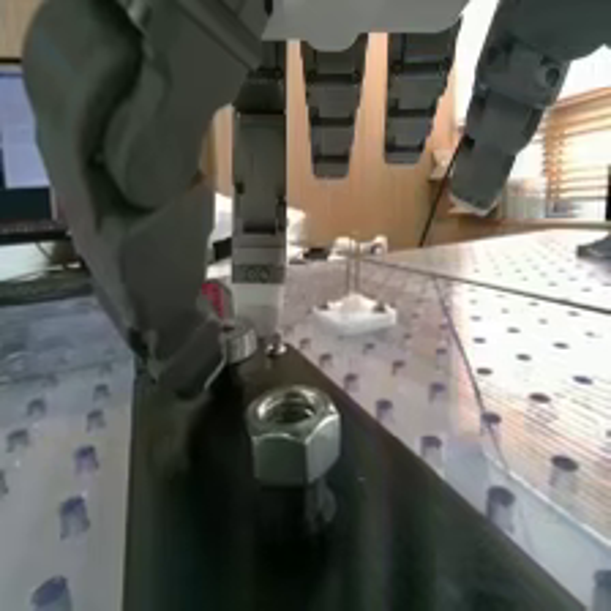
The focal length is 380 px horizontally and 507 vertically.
**Question:** How much deeper does the spot at [579, 372] sit in the image than the spot at [271, 424]? (Unit: mm)
**Answer:** roughly 74 mm

**Question:** Roughly how far is the spot at [582, 525] from the spot at [135, 557] in the actual scene? (Unit: mm)
**Answer:** roughly 96 mm

**Question:** Which has more distance from the camera: the spot at [405, 557] or the spot at [121, 508]?
**Answer:** the spot at [121, 508]

**Question:** Along the viewing direction, how far away is the spot at [582, 525]? (Unit: mm)
**Answer:** roughly 83 mm

**Question:** How far off is the spot at [205, 565] from whoever took this picture? (Unit: mm)
**Answer:** roughly 71 mm

**Question:** If I drew a straight line from the spot at [205, 565] to the spot at [271, 424], how long would it be? (Unit: mm)
**Answer:** roughly 23 mm

**Question:** Distance from the spot at [121, 508] to the spot at [405, 557]? (Unit: mm)
**Answer:** roughly 72 mm

